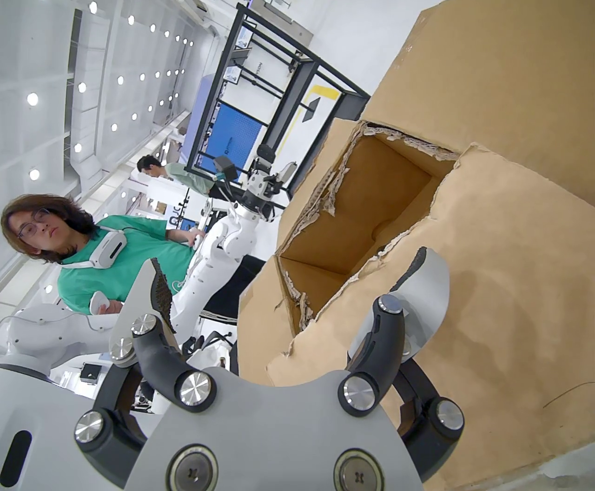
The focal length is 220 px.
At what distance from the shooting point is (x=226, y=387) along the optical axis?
0.199 ft

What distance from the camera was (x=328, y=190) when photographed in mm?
304

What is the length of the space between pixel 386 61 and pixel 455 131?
2118 millimetres

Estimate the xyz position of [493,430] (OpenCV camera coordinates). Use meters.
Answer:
(0.101, 0.089, 0.091)

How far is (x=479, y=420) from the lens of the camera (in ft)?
0.32

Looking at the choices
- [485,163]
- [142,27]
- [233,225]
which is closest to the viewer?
[485,163]

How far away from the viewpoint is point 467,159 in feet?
0.43

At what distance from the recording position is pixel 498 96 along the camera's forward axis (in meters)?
0.12

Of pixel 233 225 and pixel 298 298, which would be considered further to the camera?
pixel 233 225

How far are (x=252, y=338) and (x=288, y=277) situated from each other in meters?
0.10

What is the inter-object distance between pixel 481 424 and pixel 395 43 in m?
2.32

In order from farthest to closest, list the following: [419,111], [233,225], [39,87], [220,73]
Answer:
[39,87] > [220,73] > [233,225] > [419,111]

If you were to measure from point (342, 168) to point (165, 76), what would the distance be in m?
6.47

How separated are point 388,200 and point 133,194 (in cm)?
579.7

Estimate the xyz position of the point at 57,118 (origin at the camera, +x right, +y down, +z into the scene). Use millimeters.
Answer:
(-3625, -2006, 3434)

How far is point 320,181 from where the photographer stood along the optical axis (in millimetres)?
309

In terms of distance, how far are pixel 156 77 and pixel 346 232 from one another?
6507mm

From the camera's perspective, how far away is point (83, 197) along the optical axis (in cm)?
447.2

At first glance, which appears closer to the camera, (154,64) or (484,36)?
(484,36)

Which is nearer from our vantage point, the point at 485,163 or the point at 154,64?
the point at 485,163

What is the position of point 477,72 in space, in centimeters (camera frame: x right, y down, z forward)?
(13.0, -11.1, 13.0)

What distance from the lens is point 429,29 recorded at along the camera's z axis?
0.559 feet

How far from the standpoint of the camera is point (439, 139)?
0.501 feet
